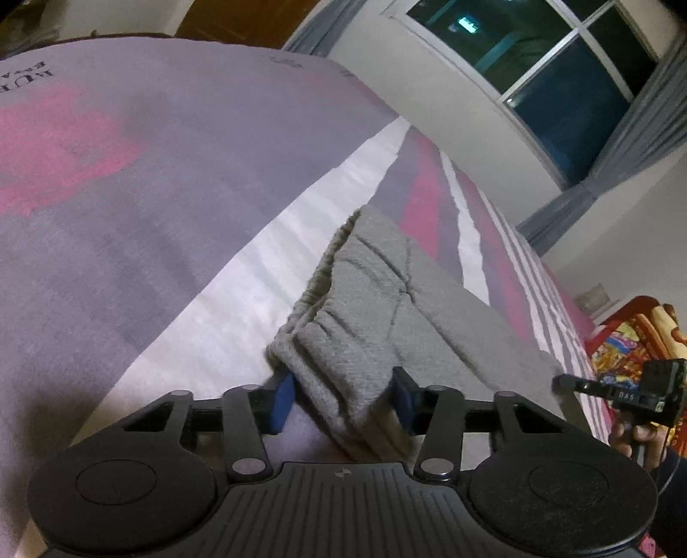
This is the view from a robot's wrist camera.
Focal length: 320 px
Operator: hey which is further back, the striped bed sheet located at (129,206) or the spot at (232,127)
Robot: spot at (232,127)
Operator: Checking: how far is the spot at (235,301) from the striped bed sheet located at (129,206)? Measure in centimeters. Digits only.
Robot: 6.9
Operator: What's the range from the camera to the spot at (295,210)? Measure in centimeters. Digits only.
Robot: 20.0
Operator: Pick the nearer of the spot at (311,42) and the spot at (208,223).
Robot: spot at (208,223)
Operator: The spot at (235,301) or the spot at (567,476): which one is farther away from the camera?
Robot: spot at (235,301)
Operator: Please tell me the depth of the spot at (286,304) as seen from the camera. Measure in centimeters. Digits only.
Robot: 15.2
